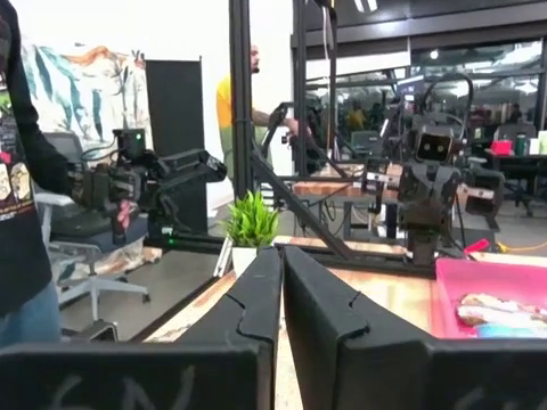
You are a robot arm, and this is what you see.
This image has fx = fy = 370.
[request] Give me the range from the camera to point [313, 188]. I need it in meters. Round it.
[reply] About 1.8 m
[request] distance point [203, 132] and point [313, 188]
I need it in meters. Round it.
[reply] About 1.8 m
[request] how far is it point [138, 23] to point [149, 133]
I need it in meters. Round it.
[reply] About 0.9 m
[request] How far is point [203, 132] from where the picture was taken? I need it in meters. Round it.
[reply] About 3.3 m
[request] Tell me the distance between the camera and point [141, 33]. I need it in meters. Round it.
[reply] About 3.0 m
[request] Depth of point [138, 23] from the viewer? I need it in meters. Round it.
[reply] About 3.0 m
[request] is point [149, 133] nearer to camera compared to point [372, 32]
Return a boolean.
[reply] True
[request] Find the distance between point [157, 146] and the camera. I need it in meters. Round it.
[reply] About 3.2 m
